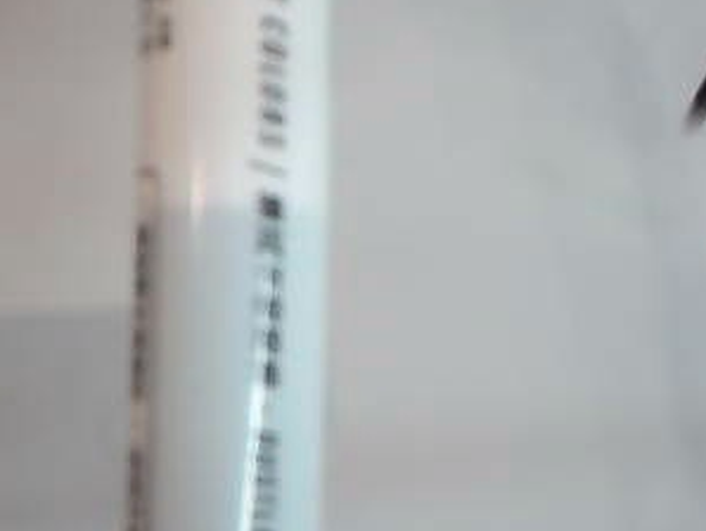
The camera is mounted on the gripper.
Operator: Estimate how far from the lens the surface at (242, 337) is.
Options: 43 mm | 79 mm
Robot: 79 mm
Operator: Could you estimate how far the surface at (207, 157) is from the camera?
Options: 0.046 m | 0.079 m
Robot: 0.079 m
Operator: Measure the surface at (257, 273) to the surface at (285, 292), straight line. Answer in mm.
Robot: 3 mm
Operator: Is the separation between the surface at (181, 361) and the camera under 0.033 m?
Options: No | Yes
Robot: No
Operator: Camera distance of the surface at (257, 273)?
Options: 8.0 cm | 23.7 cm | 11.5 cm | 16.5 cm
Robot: 8.0 cm
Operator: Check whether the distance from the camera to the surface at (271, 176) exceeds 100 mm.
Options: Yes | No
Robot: No
